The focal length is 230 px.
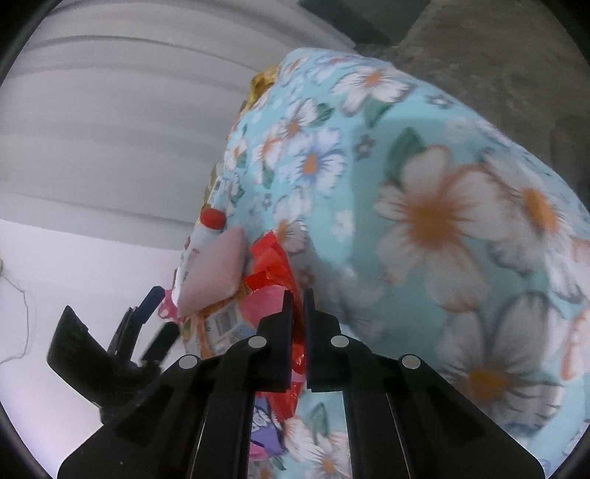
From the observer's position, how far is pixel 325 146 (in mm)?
141

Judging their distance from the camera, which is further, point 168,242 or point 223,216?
point 168,242

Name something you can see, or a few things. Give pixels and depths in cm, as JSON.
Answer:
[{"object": "red wrapper", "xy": [271, 265], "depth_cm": 14.7}]

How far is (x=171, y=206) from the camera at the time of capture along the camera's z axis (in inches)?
44.63

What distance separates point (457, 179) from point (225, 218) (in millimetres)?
286

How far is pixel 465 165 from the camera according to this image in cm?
6.8

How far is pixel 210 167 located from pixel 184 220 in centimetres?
36.7

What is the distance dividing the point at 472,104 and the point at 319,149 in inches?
26.26

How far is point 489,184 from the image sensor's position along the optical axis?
6.1 cm

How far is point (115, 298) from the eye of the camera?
35.75 inches

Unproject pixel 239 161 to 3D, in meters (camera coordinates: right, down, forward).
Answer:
(-0.081, -0.110, 0.282)

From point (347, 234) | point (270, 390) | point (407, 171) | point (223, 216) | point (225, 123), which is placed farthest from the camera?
point (225, 123)

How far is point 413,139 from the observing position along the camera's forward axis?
0.087 m

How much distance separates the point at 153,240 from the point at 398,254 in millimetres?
1339

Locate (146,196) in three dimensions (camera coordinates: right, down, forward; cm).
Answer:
(-84.3, -26.1, 102.0)

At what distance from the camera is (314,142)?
151 millimetres

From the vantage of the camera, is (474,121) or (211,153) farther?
(211,153)

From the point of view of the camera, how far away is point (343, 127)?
12.6 cm
